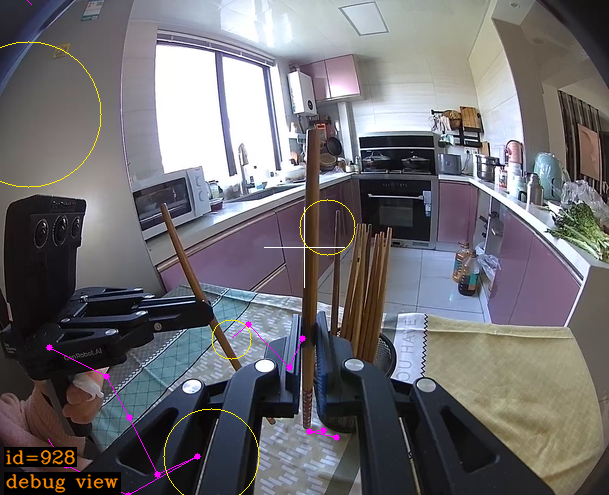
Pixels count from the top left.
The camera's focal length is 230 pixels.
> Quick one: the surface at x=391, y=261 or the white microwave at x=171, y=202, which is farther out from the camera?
surface at x=391, y=261
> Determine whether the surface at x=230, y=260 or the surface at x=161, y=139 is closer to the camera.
surface at x=230, y=260
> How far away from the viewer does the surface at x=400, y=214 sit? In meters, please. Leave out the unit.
2.21
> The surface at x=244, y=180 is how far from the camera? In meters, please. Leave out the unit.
1.63
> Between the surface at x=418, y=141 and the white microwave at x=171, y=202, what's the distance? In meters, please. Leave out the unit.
2.45
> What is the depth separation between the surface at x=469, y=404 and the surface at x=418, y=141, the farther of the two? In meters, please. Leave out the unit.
1.91
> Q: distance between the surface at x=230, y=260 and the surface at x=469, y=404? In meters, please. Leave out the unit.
0.95
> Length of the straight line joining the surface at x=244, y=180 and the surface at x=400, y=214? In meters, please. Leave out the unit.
1.54
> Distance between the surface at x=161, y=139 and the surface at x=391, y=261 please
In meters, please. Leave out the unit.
2.14
